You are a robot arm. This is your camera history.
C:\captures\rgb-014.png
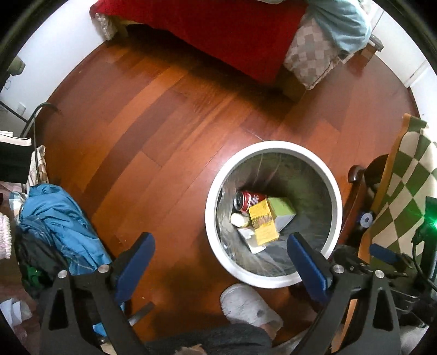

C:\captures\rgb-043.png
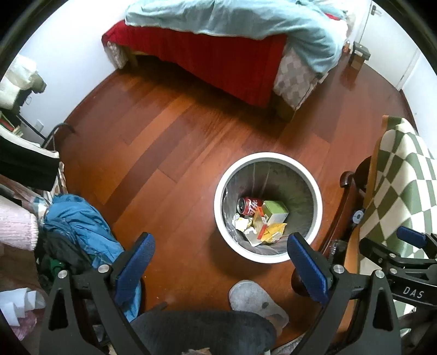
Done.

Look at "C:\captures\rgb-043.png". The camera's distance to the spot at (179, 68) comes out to 97.0 centimeters.
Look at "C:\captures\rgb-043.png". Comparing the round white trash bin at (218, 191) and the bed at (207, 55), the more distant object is the bed.
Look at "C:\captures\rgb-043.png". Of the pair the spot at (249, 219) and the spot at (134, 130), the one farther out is the spot at (134, 130).
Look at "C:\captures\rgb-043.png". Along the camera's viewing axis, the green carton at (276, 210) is 47.6 centimeters out.
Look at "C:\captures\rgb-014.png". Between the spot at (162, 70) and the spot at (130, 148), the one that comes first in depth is the spot at (130, 148).
